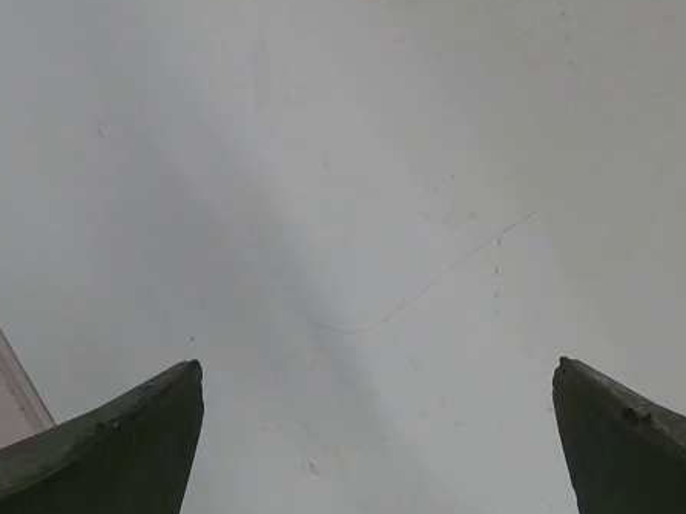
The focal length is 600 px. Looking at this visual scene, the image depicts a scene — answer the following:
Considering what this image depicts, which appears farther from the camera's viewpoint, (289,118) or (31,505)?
(289,118)

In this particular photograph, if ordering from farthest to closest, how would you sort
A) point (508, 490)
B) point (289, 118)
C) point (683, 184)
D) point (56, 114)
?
point (56, 114) → point (289, 118) → point (508, 490) → point (683, 184)

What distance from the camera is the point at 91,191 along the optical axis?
18.23 inches

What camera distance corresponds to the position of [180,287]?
445 millimetres

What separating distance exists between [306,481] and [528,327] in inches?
7.54

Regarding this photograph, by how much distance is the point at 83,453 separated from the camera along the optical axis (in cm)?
9.1

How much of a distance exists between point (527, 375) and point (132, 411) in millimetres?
314

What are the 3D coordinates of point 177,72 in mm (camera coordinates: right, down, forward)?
(-116, -129, 440)

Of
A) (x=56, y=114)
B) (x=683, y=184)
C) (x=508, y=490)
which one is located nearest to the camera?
(x=683, y=184)

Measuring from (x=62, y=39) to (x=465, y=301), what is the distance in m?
0.351

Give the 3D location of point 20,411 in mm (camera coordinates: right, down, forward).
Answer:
(-279, 135, 529)

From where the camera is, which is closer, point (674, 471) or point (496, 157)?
point (674, 471)

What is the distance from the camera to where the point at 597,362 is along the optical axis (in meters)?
0.364

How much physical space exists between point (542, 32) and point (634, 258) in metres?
0.150

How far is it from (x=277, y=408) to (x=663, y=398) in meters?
0.258

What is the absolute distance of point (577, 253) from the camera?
0.366 metres

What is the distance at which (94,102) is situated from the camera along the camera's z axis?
1.509 feet

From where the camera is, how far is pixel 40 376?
0.482m

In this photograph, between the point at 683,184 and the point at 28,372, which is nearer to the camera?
the point at 683,184

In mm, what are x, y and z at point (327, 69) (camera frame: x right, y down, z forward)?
(-9, -123, 409)

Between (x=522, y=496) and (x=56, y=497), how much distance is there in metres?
0.359

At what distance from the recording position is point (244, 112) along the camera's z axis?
426 mm

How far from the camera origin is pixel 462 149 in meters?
0.385
